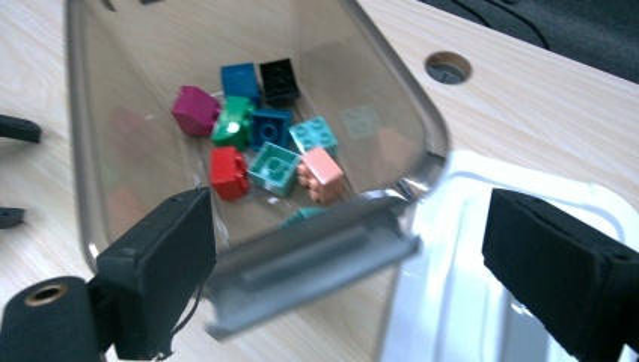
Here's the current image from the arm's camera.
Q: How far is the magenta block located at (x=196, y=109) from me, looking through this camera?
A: 0.287m
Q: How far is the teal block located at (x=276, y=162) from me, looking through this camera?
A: 0.273m
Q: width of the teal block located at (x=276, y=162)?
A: 0.037m
